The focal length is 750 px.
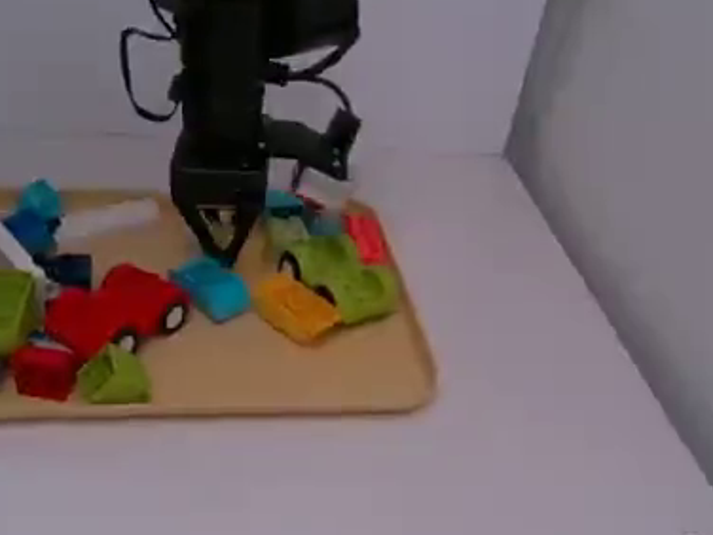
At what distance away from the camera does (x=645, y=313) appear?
0.622m

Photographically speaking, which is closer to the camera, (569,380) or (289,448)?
(289,448)

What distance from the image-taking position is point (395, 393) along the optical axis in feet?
1.686

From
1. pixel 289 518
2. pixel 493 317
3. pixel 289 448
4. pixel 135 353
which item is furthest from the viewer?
pixel 493 317

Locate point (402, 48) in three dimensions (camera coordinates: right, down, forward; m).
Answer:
(0.046, -0.221, 0.771)

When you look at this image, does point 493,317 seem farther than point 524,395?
Yes

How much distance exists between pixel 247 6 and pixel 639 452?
39.1cm

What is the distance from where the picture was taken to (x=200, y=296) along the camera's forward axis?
0.546 meters

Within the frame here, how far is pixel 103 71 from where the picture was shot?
2.414 feet

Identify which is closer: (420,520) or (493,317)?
(420,520)

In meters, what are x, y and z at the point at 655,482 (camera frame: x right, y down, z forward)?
(0.195, 0.141, 0.488)

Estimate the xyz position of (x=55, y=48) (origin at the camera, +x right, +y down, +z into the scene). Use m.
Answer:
(-0.292, -0.212, 0.717)

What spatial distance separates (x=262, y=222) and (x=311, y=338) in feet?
0.524

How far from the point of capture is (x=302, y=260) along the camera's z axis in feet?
1.917

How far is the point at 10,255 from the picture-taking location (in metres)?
0.512

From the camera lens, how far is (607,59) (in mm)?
701

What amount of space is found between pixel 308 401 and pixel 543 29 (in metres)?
0.535

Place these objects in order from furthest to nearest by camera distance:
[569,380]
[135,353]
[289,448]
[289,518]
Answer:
[569,380]
[135,353]
[289,448]
[289,518]

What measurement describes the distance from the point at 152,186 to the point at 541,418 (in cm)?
40.9

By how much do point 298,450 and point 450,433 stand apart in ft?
0.342

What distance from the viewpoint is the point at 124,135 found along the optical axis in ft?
2.539

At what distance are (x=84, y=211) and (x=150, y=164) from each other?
114mm

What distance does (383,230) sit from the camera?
674 mm
